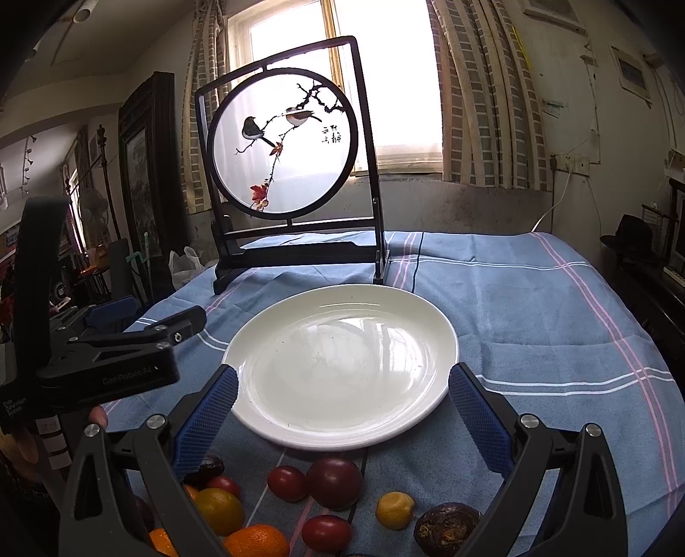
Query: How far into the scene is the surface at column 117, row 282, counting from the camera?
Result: 147.1 centimeters.
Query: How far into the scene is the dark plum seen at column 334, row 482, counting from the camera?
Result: 13.9 centimeters.
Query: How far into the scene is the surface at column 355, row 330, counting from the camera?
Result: 33.4 centimeters.
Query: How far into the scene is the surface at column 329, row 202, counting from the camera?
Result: 117.4 centimeters.
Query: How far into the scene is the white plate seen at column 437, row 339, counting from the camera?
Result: 27.4 centimeters.
